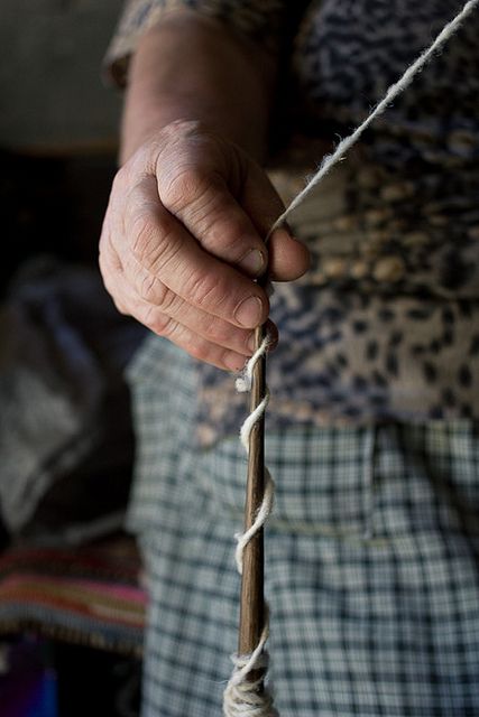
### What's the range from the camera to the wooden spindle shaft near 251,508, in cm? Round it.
47 centimeters

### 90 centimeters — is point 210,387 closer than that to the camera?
yes

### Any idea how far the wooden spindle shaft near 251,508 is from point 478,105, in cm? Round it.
31 centimeters

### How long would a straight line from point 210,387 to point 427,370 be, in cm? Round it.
14 centimeters

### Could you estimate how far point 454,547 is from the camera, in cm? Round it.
64 centimeters

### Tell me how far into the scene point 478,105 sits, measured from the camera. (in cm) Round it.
66 centimeters

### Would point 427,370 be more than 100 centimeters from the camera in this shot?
no

